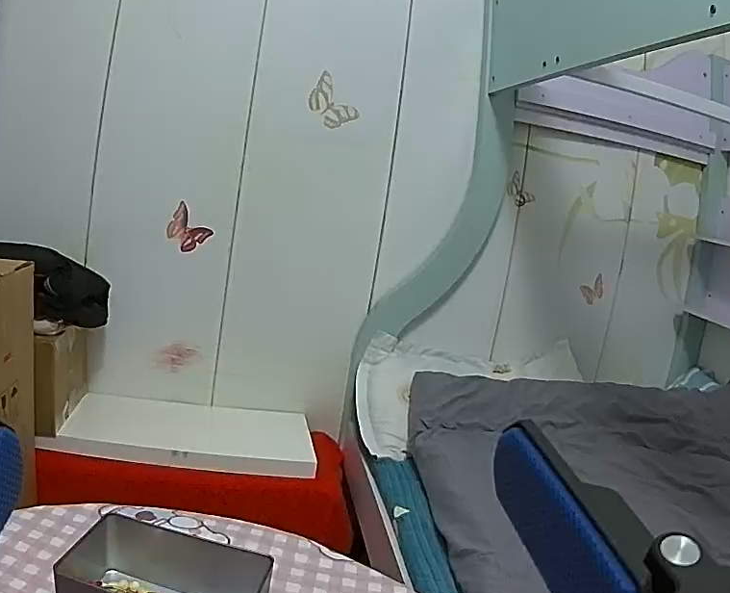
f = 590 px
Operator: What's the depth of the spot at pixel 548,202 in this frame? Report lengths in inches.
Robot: 66.3 in
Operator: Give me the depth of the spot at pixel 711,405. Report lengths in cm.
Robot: 149.0 cm
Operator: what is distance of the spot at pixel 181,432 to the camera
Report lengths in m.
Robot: 1.414 m
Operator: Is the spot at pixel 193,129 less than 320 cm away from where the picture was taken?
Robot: yes
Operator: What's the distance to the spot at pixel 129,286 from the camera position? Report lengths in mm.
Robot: 1514 mm
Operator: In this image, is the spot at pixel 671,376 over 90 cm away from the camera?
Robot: yes
